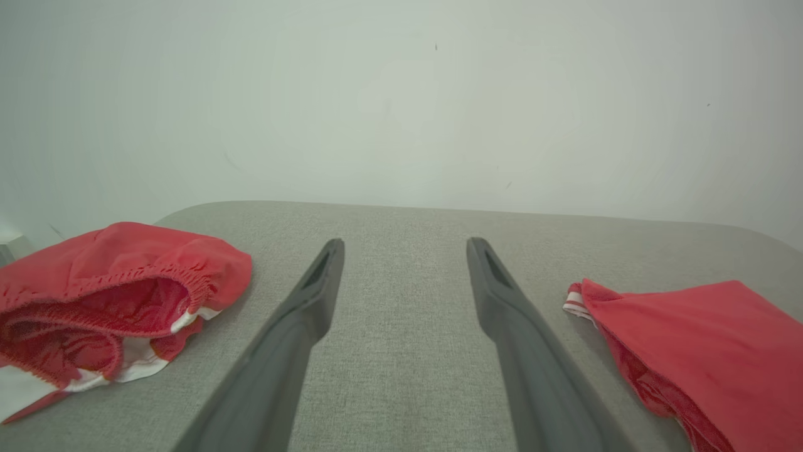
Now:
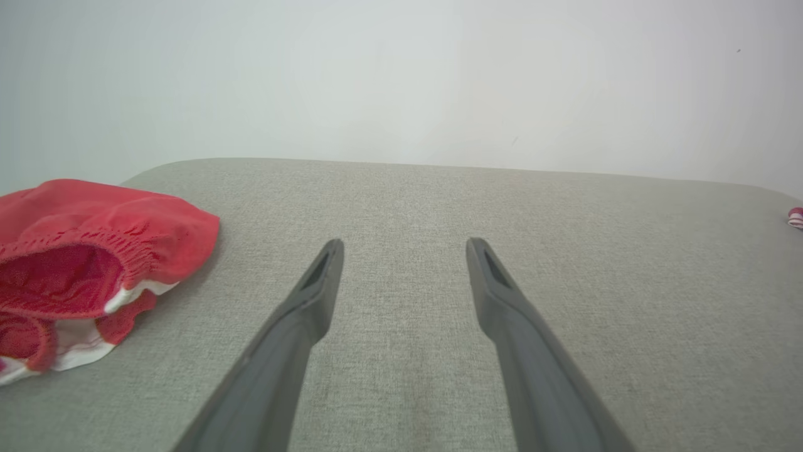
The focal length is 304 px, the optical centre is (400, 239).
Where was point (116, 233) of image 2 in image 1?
[185, 269]
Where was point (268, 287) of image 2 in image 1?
hidden
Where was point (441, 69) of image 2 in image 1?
[440, 125]
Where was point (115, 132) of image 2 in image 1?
[148, 175]
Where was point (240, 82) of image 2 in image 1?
[264, 135]
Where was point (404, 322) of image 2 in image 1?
[408, 345]
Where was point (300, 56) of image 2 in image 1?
[318, 113]
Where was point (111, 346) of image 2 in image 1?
[166, 363]
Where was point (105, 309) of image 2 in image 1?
[171, 329]
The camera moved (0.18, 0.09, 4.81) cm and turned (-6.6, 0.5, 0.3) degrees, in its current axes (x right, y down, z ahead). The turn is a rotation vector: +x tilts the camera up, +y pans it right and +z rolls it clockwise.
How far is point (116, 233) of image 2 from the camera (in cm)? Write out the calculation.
Match in image 1: (185, 269)
Lens distortion: too large to triangulate
Estimated depth ~ 15.8 cm
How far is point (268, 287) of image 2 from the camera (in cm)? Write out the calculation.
Match in image 1: hidden, so can't triangulate
Estimated depth ~ 22.0 cm
